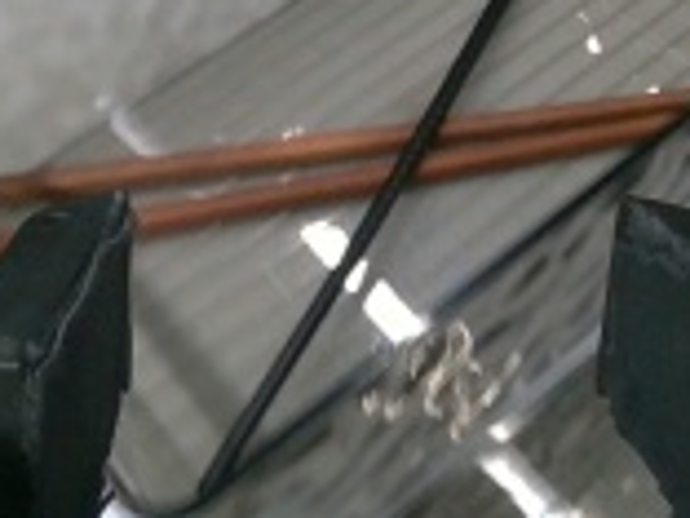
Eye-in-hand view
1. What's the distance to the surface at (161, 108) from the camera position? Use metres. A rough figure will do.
I'd say 0.30 m.
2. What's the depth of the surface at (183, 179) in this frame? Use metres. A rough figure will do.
It's about 0.28 m away.
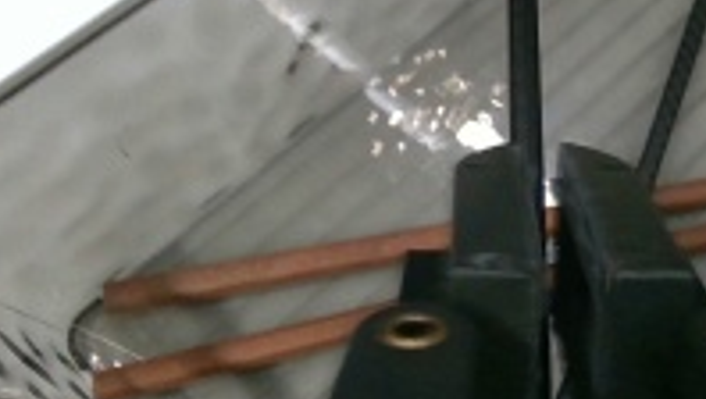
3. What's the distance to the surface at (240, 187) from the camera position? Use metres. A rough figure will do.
I'd say 0.21 m.
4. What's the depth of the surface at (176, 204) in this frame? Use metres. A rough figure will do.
It's about 0.20 m away.
